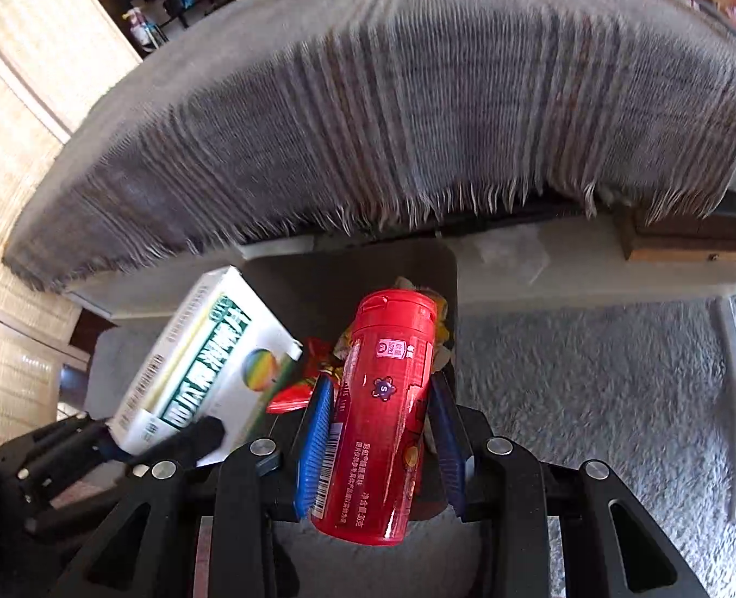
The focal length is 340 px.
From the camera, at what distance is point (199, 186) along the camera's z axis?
0.679ft

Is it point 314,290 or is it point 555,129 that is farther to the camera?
point 314,290

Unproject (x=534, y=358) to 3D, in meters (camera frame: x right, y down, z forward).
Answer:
(0.213, 0.076, 0.390)

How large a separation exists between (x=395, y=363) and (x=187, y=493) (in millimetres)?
77

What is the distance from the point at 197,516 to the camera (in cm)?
6.4

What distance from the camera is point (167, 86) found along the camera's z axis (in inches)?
7.17

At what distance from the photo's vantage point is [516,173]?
0.19m

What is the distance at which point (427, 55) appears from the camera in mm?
121

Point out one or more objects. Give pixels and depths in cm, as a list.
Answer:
- pale shaggy rug (596, 392): 34.6 cm
- red tube-shaped bottle (384, 413): 10.3 cm
- box (204, 365): 14.0 cm

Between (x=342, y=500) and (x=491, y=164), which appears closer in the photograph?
(x=342, y=500)

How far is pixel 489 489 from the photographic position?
0.219 ft

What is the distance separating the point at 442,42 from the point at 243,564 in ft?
0.60

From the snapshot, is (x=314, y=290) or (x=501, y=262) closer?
(x=314, y=290)

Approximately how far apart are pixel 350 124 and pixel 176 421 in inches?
6.66

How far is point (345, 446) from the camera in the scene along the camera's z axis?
0.10 meters

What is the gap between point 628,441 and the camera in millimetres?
305

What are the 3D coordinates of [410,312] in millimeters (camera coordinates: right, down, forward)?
(16, 5, 122)

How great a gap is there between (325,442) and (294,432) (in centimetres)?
1.9
